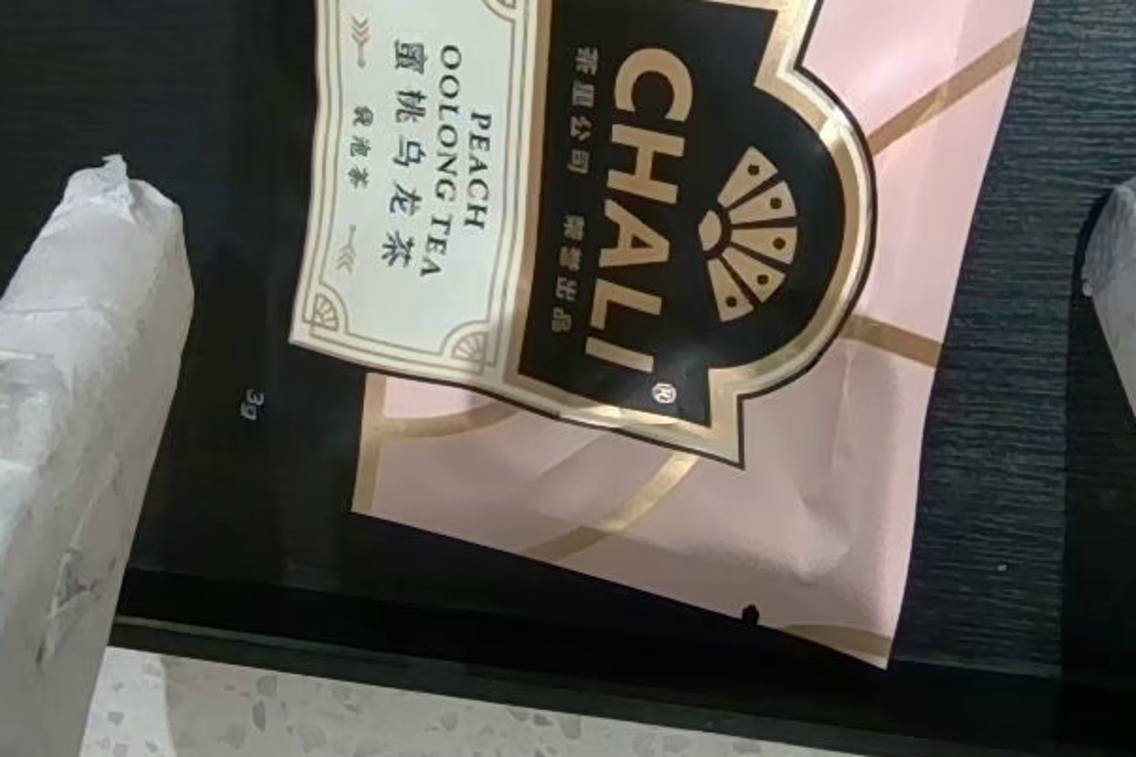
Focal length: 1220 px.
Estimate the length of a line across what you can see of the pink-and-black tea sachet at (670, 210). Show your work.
Actual size ≈ 8.7 cm
Edge pixels: (242, 179), (967, 232)
Apparent size = sqrt((967 - 242)^2 + (232 - 179)^2) = 727 px
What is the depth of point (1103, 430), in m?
0.131
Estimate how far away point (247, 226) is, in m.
0.155
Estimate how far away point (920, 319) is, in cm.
12.6
